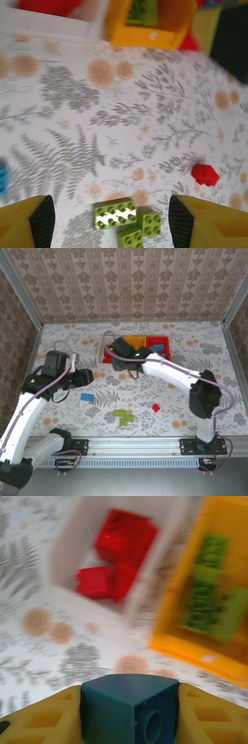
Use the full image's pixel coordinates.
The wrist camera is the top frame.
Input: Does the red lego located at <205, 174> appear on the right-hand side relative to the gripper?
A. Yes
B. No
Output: A
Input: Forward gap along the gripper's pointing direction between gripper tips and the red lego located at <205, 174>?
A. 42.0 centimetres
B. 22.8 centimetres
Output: B
